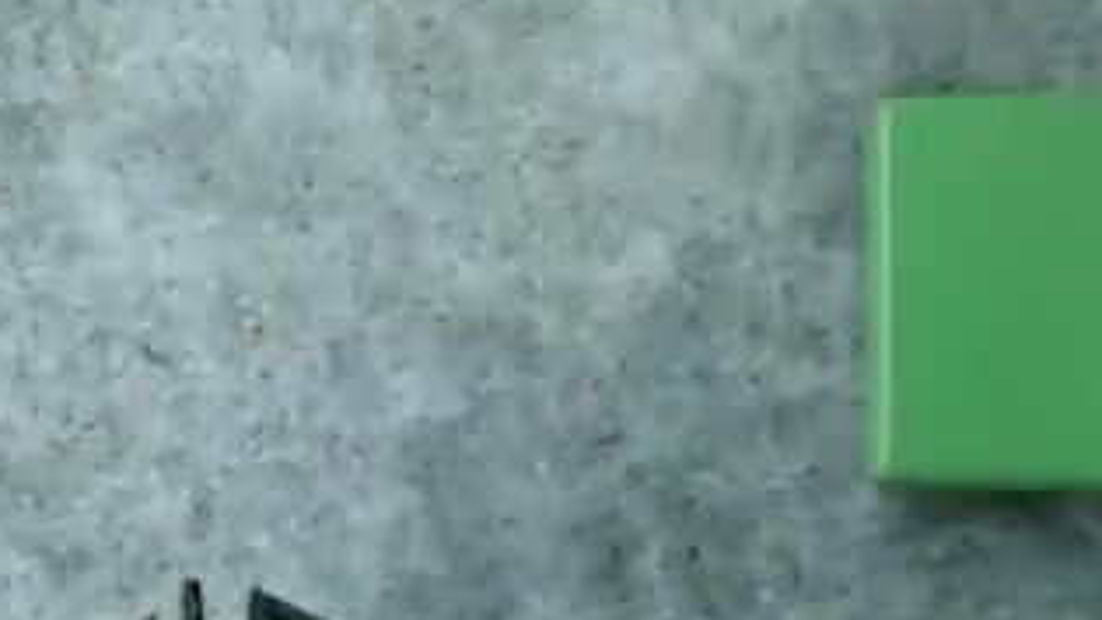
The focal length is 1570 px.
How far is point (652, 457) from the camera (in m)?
0.144
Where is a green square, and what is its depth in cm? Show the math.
Position in the image: (1086, 288)
Edges: (1086, 97), (1091, 490)
Span in the image = sqrt((1091 - 1086)**2 + (490 - 97)**2) = 393 px
Actual span ~ 3.3 cm
Depth = focal length * actual span / span in the image = 1570 * 3.3 / 393 = 13.2 cm
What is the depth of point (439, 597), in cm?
14.7
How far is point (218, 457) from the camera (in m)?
0.152
